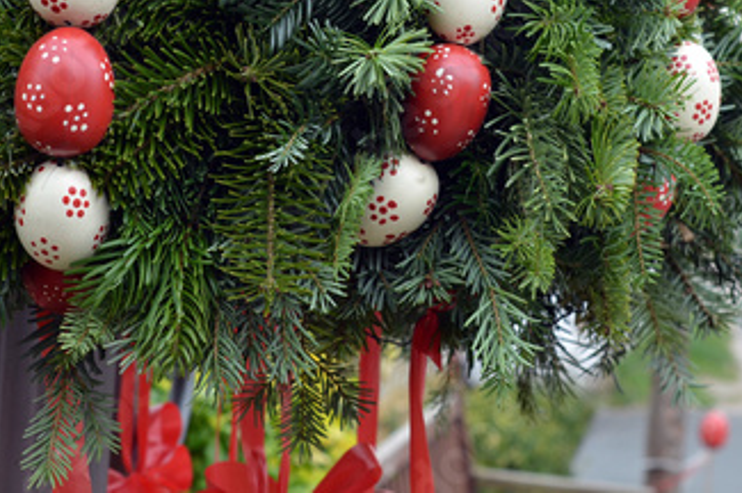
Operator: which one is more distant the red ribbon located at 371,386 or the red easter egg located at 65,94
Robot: red ribbon
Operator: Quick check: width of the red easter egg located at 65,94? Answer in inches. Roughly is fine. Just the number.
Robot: 2
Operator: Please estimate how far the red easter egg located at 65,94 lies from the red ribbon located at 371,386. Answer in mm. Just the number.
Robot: 349
